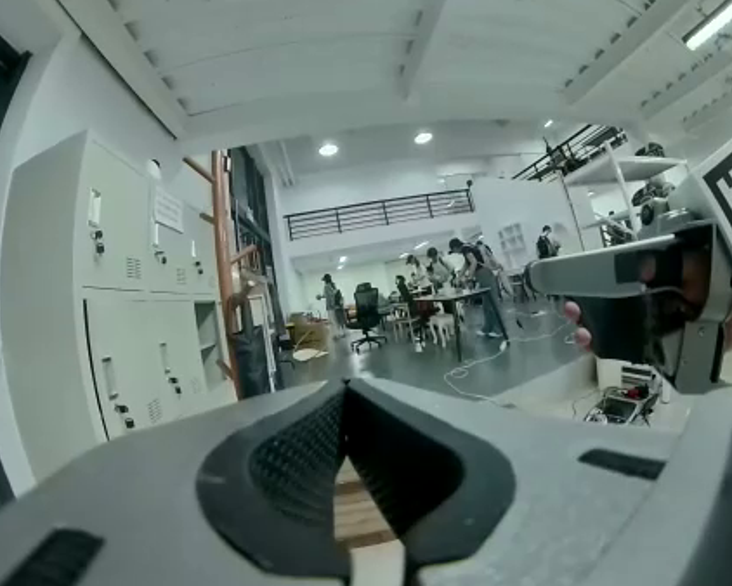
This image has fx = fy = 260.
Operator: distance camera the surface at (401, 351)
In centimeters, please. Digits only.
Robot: 388.5
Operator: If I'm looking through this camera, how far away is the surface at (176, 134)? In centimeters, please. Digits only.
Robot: 146.6
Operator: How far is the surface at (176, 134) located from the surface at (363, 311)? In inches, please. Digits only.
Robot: 149.3
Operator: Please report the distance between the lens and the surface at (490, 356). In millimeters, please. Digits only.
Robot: 2874
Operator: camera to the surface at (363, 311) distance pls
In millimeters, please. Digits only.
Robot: 4651
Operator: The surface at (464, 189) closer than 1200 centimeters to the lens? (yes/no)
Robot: Yes.
